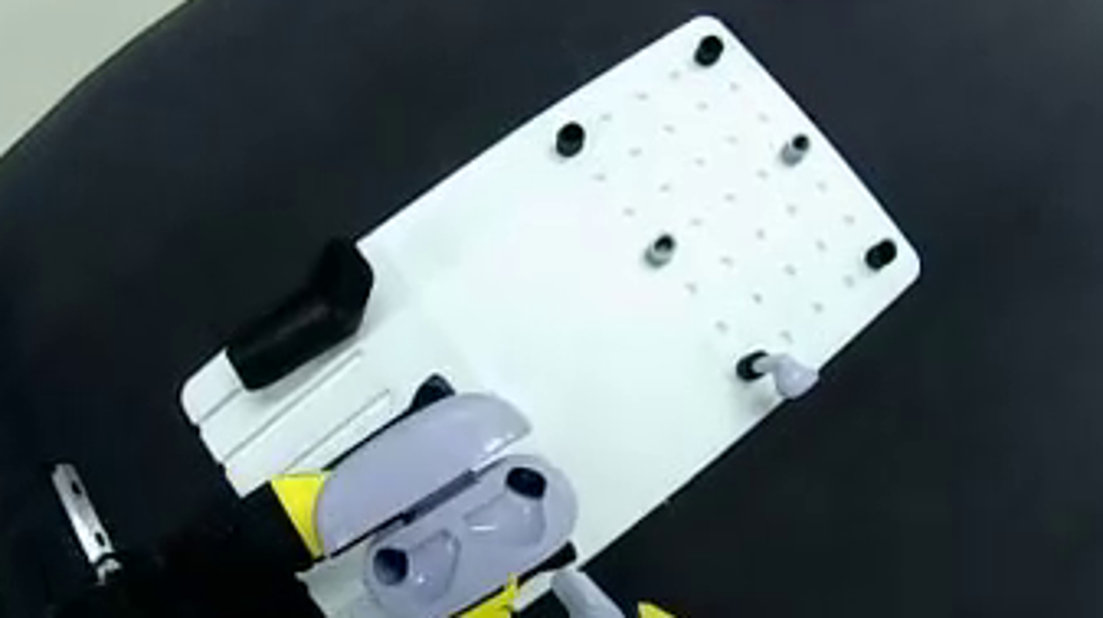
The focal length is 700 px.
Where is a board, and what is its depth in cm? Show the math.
Location: (639, 243)
Edge pixels: (434, 191), (675, 489)
Size in pixels = √((675 - 434)² + (489 - 191)²) = 383 px
Real size ≈ 15.6 cm
Depth = focal length · real size / size in pixels = 700 · 15.6 / 383 = 28.5 cm
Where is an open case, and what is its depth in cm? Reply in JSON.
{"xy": [433, 521], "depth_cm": 13.5}
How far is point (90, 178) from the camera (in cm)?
26.7
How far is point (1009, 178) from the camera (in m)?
0.311
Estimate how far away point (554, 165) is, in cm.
28.2
